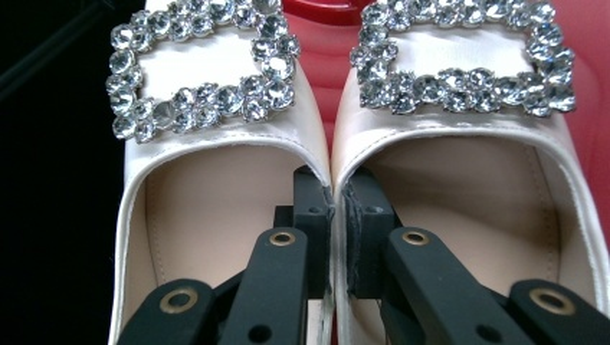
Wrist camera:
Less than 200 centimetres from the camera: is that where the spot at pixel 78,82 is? yep
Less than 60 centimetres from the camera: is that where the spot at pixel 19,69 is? nope
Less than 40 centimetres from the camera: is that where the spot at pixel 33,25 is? nope
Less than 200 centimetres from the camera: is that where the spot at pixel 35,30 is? yep
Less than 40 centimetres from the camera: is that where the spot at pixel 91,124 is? nope
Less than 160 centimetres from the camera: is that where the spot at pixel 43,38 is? yep
